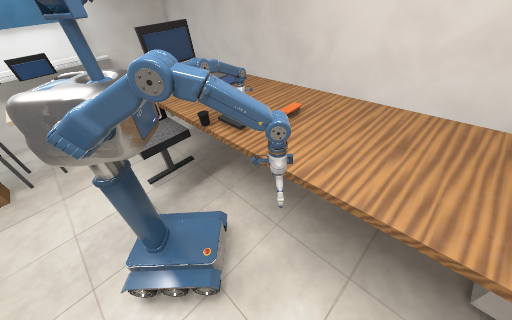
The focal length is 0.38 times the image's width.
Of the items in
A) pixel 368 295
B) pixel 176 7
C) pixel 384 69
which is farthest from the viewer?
pixel 176 7

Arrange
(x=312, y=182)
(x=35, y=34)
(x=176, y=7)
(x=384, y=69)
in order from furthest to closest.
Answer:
(x=176, y=7)
(x=35, y=34)
(x=384, y=69)
(x=312, y=182)

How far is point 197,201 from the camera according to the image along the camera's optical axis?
1.936m

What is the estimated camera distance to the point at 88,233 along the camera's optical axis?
1.764 metres

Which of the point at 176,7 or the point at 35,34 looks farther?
the point at 176,7

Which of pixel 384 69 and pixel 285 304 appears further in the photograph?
pixel 384 69

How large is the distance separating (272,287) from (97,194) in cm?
195.4

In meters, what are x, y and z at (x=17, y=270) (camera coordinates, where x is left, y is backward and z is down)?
(1.789, -1.561, 0.829)

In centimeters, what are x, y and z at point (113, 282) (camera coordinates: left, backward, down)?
(98.1, -143.3, 84.4)

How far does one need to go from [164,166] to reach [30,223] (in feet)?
4.040

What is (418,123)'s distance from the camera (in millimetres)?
1284

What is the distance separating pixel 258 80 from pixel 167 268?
1.813 meters

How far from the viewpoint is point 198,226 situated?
4.628ft

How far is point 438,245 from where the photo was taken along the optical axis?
70.4 cm

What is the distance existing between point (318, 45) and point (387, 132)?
1198 mm

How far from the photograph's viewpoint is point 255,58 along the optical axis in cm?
261.0

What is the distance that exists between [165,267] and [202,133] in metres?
1.944

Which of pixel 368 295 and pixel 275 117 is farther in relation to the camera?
pixel 368 295

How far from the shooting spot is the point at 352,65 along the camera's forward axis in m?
1.855

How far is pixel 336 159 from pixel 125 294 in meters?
1.581

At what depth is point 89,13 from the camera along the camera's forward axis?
111.65 inches

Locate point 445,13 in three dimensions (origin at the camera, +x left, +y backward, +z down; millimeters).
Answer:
(-1199, -1316, -927)

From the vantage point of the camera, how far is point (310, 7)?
1.858 metres
